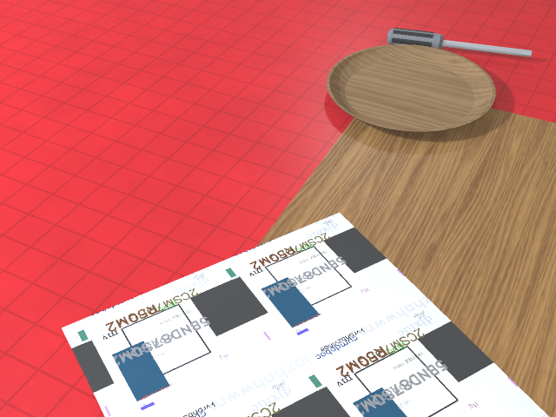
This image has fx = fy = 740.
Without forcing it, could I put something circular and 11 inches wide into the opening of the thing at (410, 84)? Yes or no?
no
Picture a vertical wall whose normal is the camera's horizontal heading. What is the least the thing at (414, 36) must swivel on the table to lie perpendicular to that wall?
73°
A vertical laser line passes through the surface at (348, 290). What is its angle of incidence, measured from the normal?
0°
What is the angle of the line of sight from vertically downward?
50°
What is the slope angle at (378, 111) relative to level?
0°
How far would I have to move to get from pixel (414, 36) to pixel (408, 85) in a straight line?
3 inches
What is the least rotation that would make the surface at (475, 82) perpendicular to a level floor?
65°
